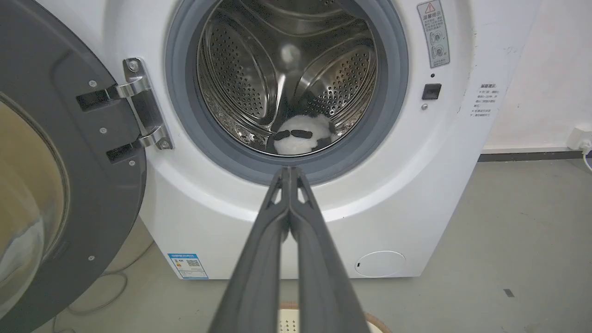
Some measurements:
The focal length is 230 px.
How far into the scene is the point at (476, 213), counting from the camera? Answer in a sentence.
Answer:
Looking through the camera, the point at (476, 213) is about 73.5 centimetres away.
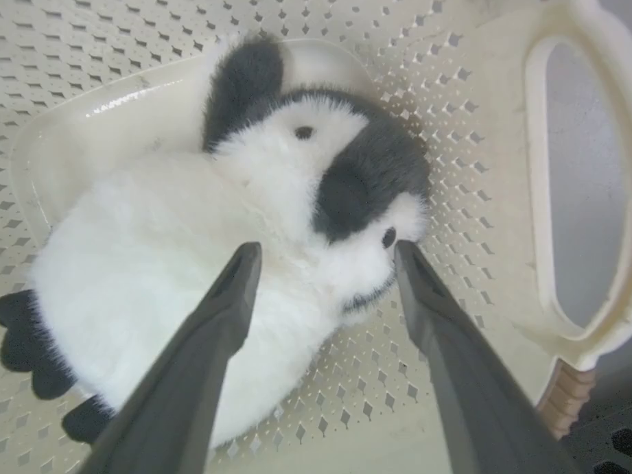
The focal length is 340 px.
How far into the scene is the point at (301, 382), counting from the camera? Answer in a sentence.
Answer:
Looking through the camera, the point at (301, 382) is about 20.8 centimetres away.
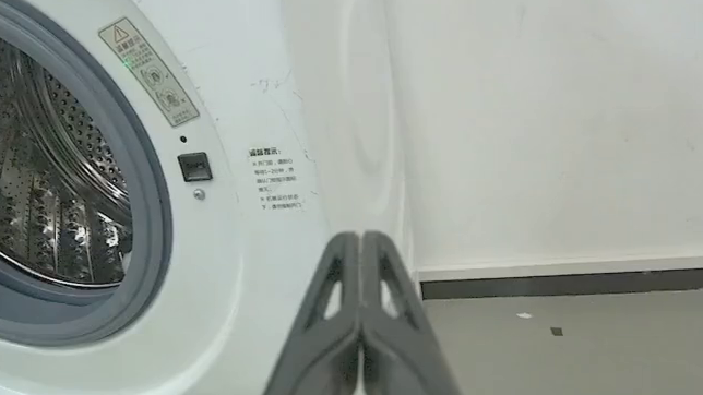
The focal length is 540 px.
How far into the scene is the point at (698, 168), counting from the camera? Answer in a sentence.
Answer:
Looking through the camera, the point at (698, 168) is about 82.1 centimetres away.
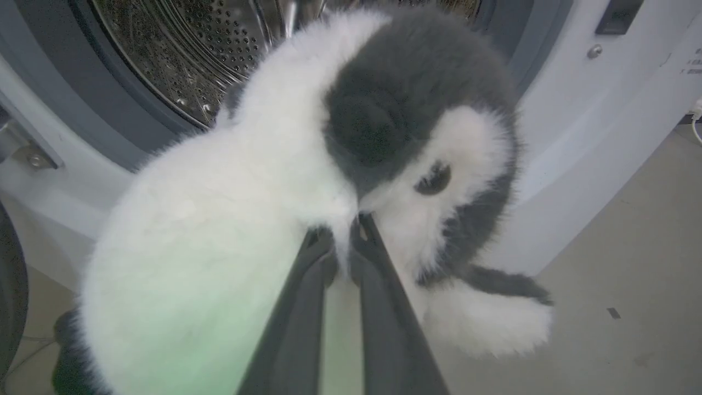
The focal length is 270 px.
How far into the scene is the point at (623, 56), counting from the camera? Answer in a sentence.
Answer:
Looking through the camera, the point at (623, 56) is about 16.9 centimetres away.
